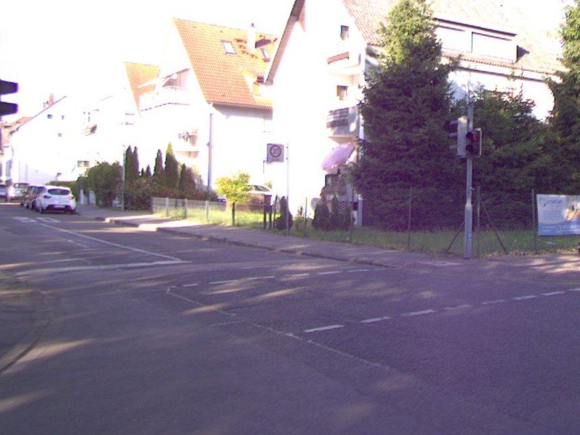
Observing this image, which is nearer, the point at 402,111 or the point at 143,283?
the point at 143,283

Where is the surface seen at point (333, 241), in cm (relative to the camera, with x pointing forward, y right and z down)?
(1846, 125, 65)

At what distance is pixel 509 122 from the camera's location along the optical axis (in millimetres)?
25375

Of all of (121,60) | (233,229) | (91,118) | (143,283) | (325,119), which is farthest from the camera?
(91,118)

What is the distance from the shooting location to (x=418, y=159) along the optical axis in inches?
927

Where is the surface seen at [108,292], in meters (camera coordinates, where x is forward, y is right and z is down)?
(10.09, -2.60, 1.04)

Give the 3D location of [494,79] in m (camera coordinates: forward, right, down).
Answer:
(30.27, 9.63, -6.25)

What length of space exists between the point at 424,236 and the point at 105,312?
44.9 ft

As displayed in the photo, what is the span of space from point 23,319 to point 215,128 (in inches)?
1454

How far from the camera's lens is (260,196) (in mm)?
36149

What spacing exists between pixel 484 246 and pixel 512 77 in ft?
38.5

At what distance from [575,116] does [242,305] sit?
22471 millimetres

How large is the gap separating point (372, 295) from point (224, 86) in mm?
37325

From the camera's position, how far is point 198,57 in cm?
4630

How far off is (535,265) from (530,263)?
0.42m

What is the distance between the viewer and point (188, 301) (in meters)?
9.24

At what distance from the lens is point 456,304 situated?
8414mm

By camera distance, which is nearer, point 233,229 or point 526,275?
point 526,275

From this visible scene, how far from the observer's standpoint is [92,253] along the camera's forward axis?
15.9m

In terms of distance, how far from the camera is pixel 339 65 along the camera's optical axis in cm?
2897

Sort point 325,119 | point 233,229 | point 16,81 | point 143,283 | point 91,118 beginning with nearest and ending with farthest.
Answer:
point 16,81 < point 143,283 < point 233,229 < point 325,119 < point 91,118

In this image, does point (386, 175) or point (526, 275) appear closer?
point (526, 275)

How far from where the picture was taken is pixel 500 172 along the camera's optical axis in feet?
81.5
